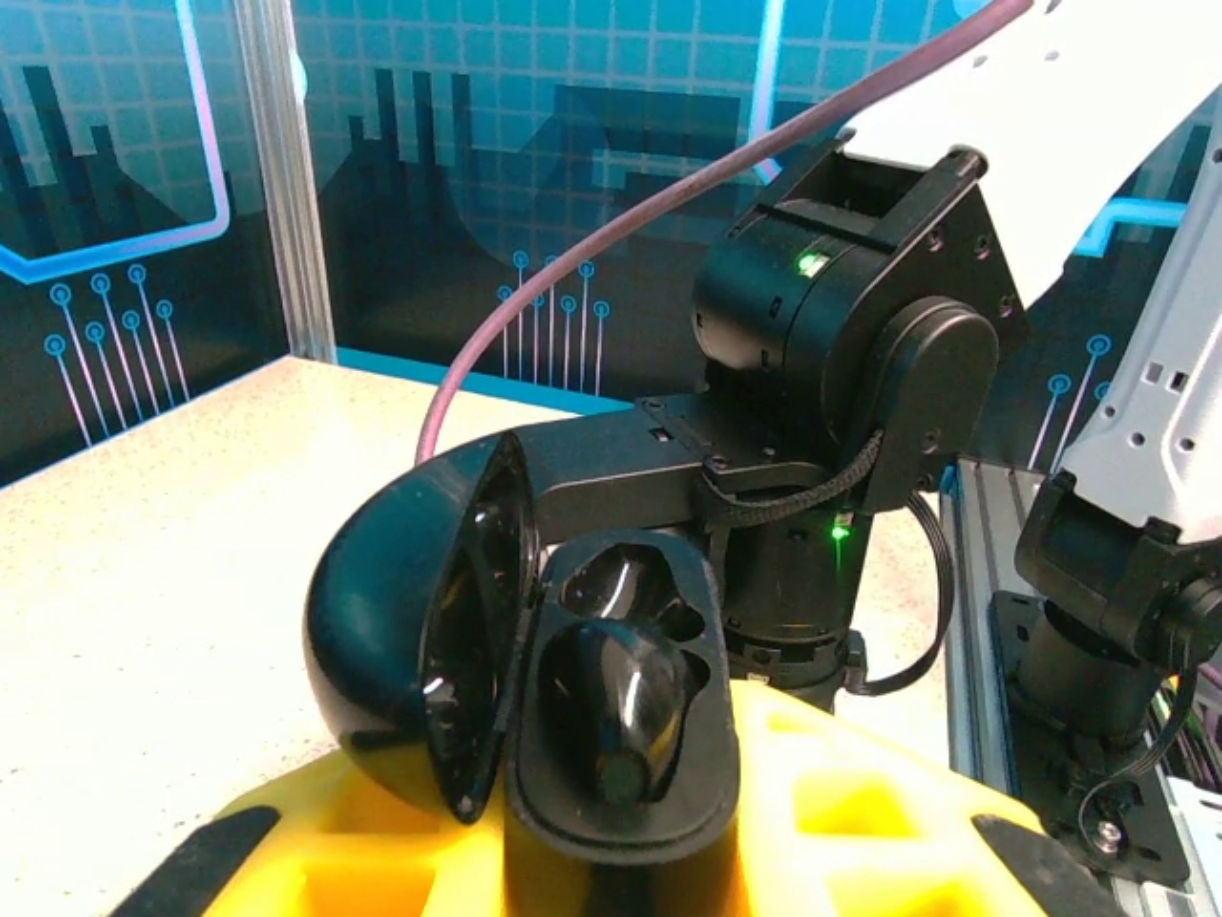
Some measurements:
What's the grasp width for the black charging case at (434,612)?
40 mm
